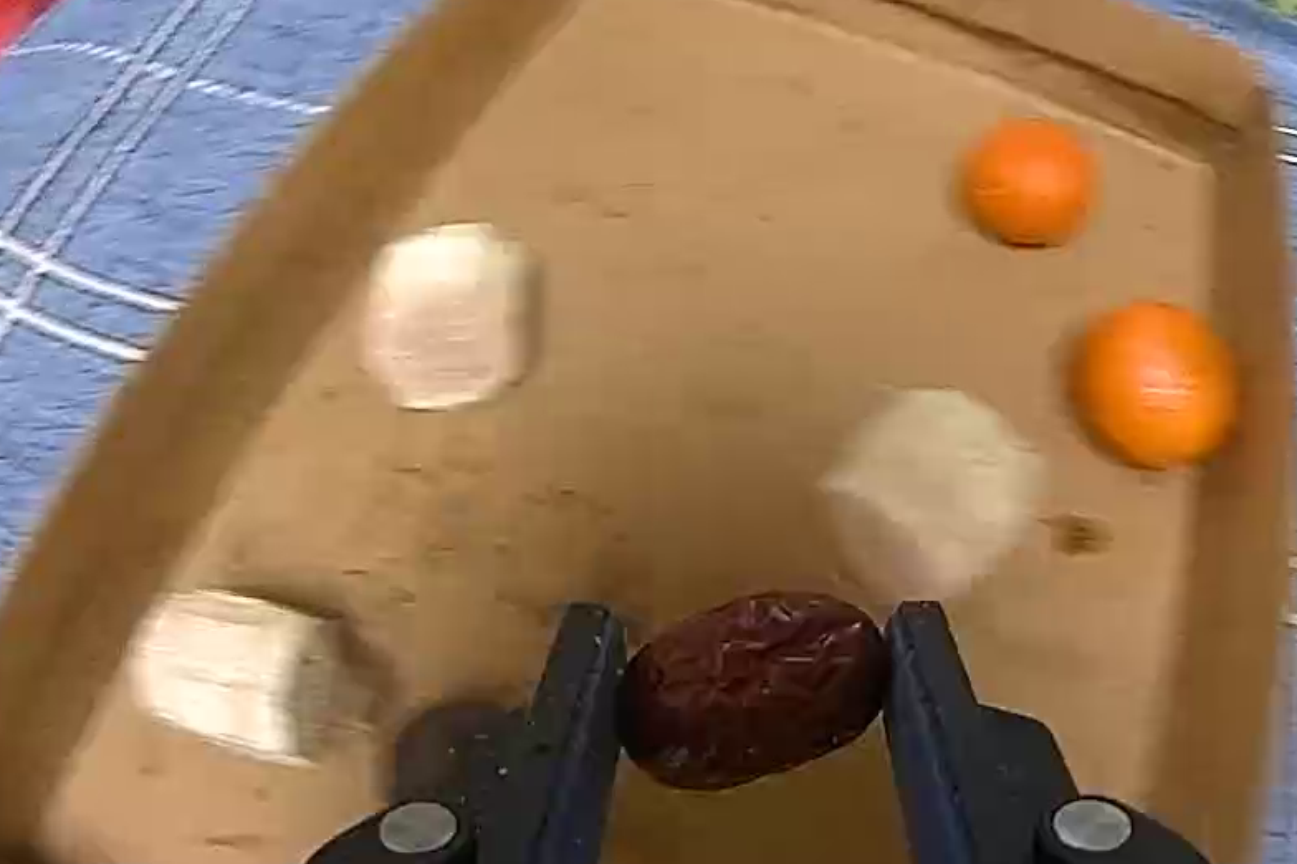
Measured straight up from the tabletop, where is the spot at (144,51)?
0.000 metres
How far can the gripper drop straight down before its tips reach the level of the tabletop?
0.053 metres
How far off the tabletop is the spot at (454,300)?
0.025 metres
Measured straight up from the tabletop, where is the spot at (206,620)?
0.022 metres
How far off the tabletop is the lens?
0.180 metres
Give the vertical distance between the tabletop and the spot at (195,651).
0.022 metres
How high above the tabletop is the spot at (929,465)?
0.030 metres
